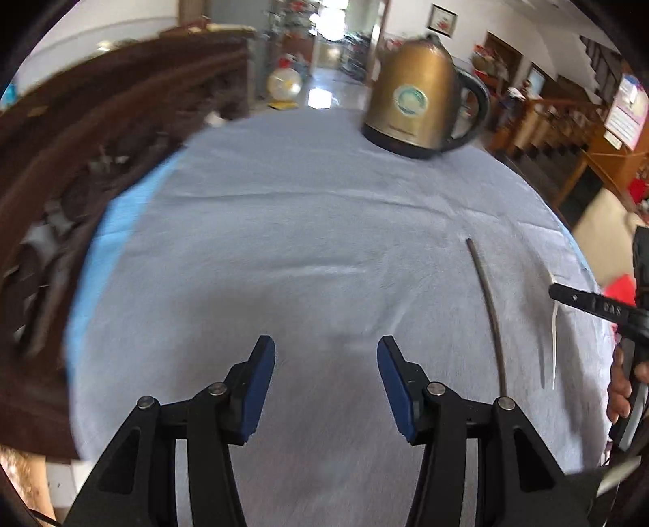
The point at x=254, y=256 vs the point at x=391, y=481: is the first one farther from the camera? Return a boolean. True
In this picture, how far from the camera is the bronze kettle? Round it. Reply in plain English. The distance from the camera to the bronze kettle is 29 centimetres.
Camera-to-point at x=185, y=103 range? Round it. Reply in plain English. The camera sees the point at x=185, y=103 at a depth of 31 centimetres.
